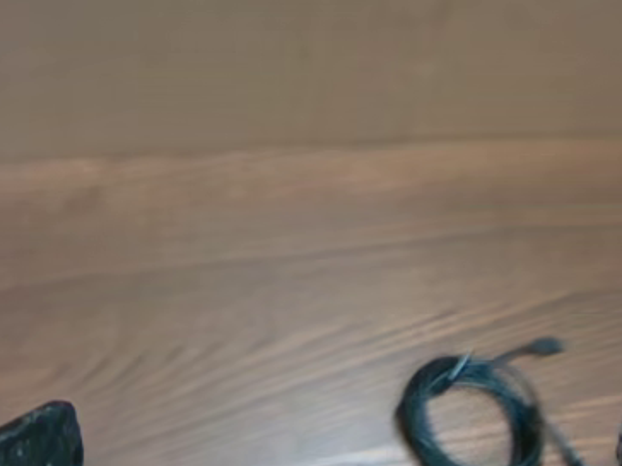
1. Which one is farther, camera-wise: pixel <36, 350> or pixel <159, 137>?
Pixel <159, 137>.
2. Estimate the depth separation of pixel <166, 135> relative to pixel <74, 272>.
10 centimetres.
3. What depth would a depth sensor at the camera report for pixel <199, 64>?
58 centimetres.
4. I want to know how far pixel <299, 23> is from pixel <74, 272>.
33 centimetres.
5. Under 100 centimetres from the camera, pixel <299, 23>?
Yes.
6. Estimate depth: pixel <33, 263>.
55 centimetres.
